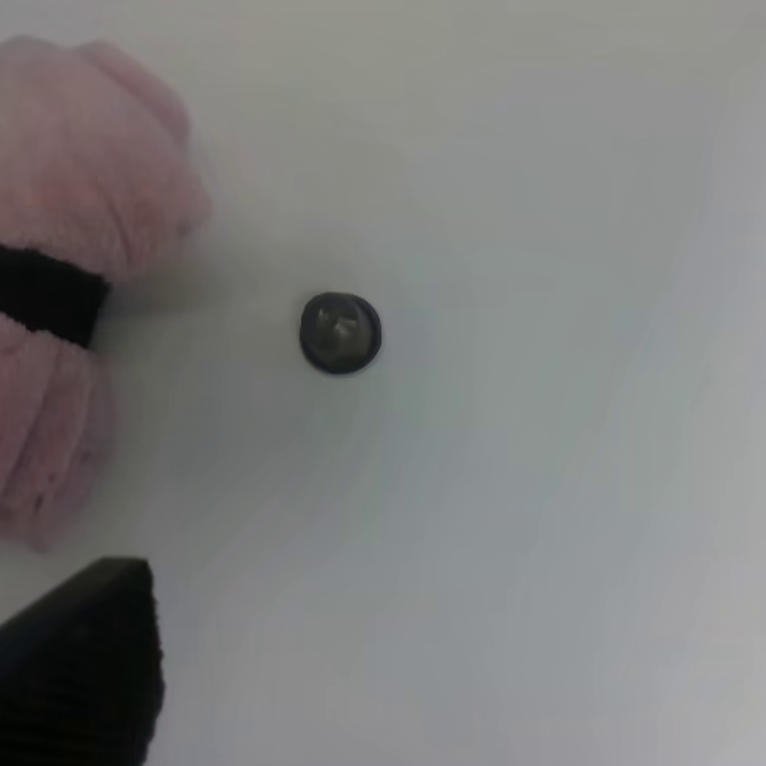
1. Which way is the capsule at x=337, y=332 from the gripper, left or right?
Left.
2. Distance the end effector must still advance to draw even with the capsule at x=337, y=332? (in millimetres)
~276 millimetres.
